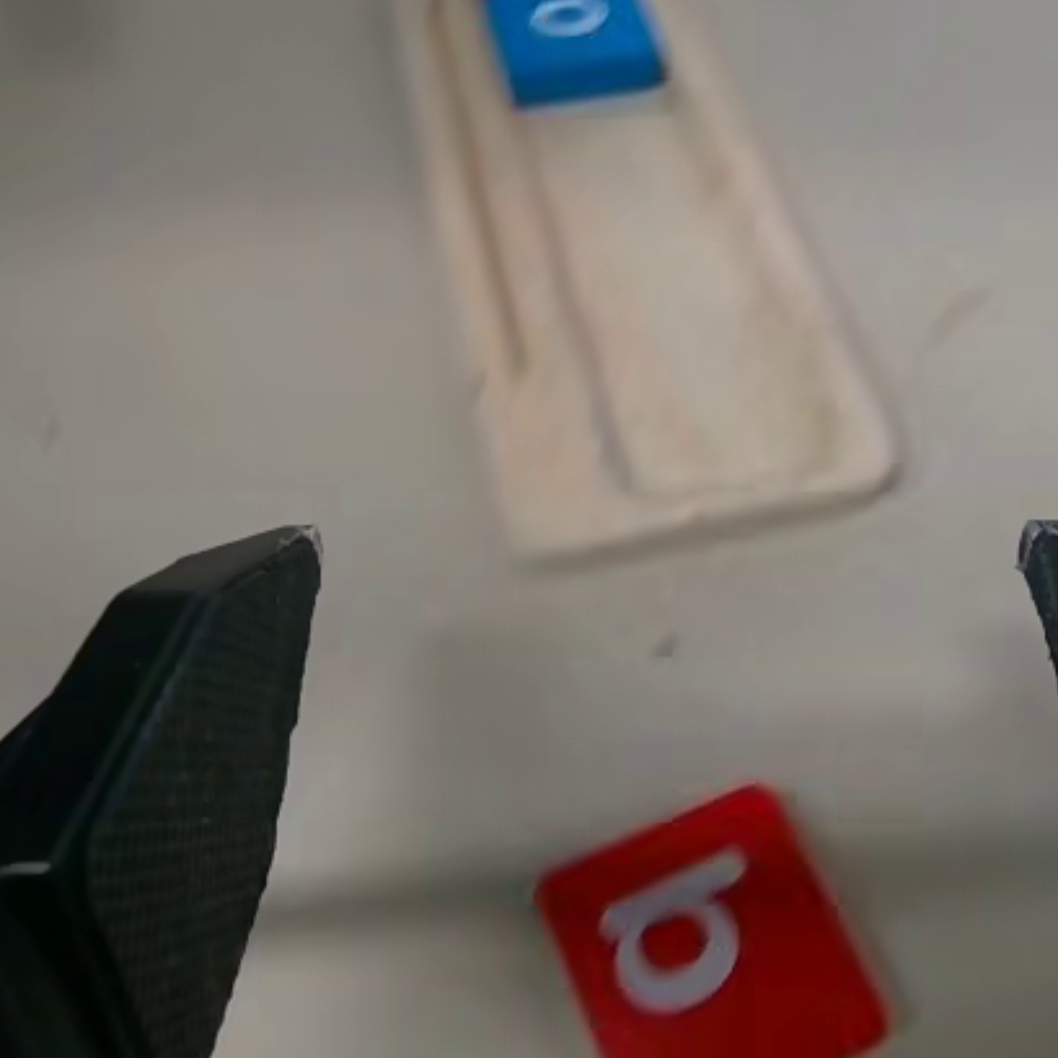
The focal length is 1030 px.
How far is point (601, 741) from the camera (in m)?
0.13
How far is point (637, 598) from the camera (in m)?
0.14
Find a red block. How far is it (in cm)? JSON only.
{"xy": [702, 940], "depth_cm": 11.4}
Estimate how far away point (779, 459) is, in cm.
14.9
